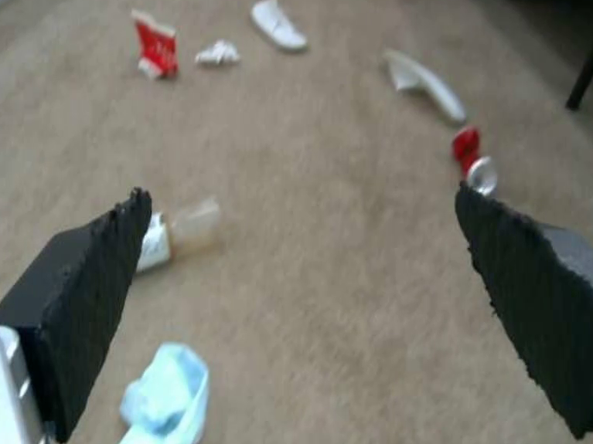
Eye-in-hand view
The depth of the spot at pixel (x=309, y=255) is 57.6 cm.
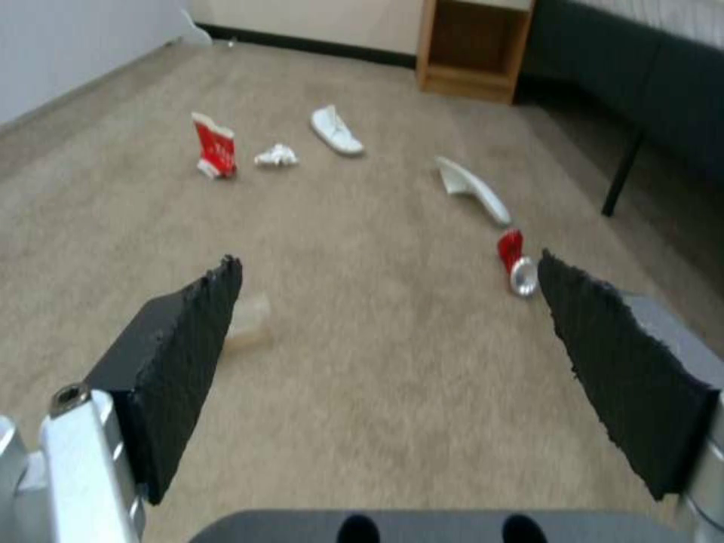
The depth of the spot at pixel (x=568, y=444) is 49.8 cm.
